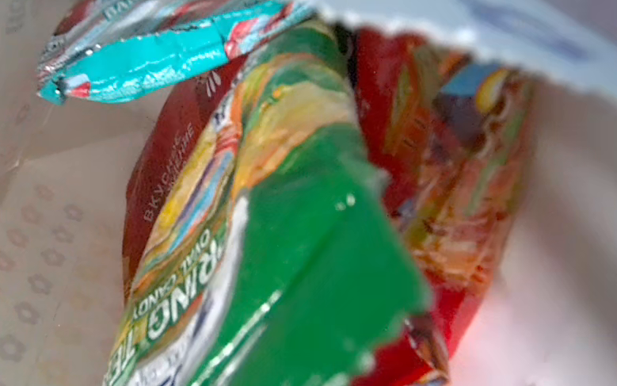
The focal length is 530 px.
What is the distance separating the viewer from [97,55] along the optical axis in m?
0.156

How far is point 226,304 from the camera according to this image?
8.6 centimetres

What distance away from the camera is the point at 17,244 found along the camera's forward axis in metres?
0.246

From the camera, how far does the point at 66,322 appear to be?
0.244m

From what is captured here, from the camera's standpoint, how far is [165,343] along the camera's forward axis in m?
0.102

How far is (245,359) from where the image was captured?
80mm

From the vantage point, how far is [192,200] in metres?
0.134

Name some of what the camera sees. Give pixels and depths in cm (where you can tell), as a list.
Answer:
- red packet (442, 158)
- teal packet (145, 51): 15.7 cm

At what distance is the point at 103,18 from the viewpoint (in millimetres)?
161
